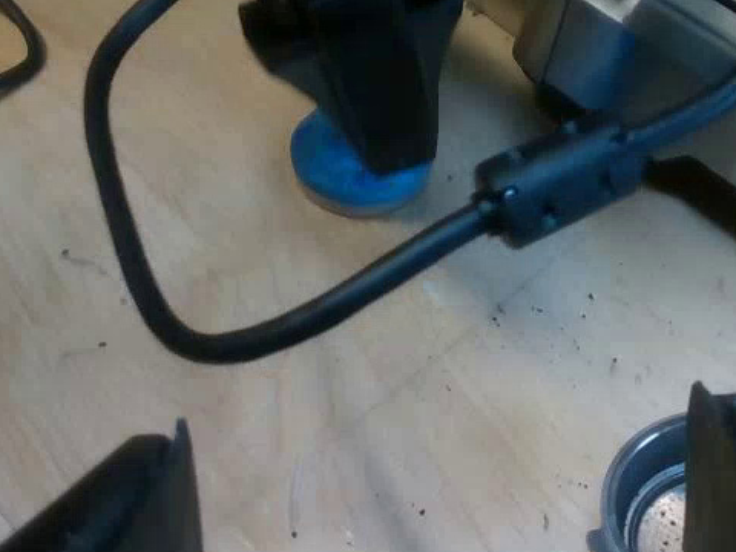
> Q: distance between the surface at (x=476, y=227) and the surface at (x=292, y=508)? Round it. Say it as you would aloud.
Eleven centimetres
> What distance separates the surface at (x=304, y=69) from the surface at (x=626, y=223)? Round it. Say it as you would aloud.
Fourteen centimetres
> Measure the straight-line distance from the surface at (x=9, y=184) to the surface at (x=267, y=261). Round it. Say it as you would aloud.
Ten centimetres
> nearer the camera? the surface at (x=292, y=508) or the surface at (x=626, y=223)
The surface at (x=292, y=508)
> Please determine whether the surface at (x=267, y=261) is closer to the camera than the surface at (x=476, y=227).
No
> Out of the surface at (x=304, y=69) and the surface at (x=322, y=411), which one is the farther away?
The surface at (x=322, y=411)
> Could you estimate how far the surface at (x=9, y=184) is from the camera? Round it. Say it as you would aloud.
Thirty-five centimetres
